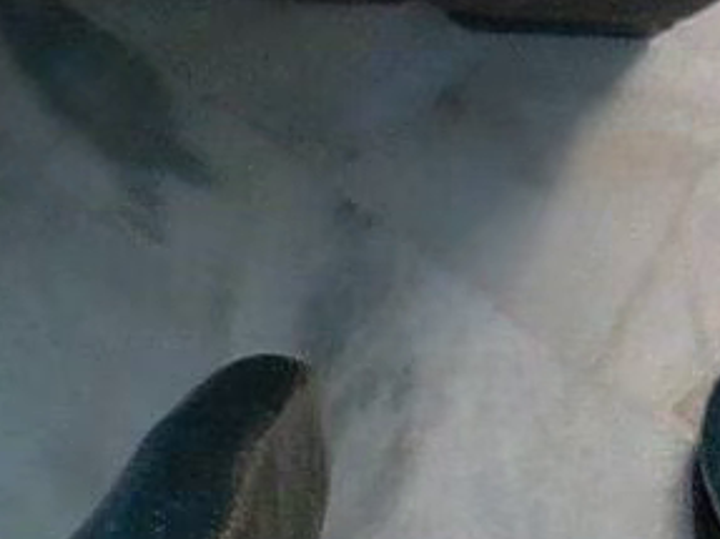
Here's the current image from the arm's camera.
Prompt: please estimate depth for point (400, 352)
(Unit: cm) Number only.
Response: 64.4

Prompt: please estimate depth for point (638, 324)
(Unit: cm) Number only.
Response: 61.8

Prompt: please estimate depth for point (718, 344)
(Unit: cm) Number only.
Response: 60.8

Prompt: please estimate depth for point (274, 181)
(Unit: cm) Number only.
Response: 67.1

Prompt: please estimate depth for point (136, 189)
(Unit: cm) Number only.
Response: 69.0

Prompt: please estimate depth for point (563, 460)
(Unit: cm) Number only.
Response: 61.8

